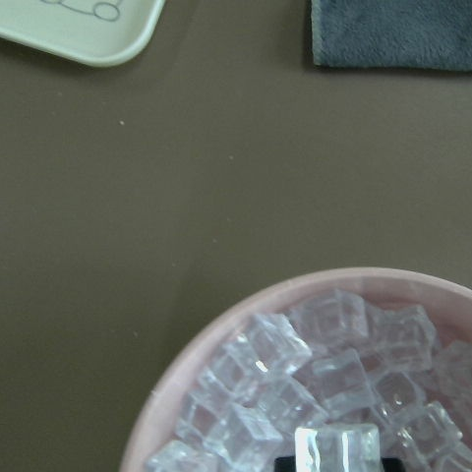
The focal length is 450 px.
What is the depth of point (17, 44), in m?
0.306
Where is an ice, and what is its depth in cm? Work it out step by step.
Position in the image: (331, 447)
Edges: (296, 447), (379, 447)
Size in the image = 379 - 296 = 83 px
Real size ≈ 2.8 cm
Depth = focal length · real size / size in the image = 450 · 2.8 / 83 = 15.2 cm
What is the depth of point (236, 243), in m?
0.284
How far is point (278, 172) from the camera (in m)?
0.290
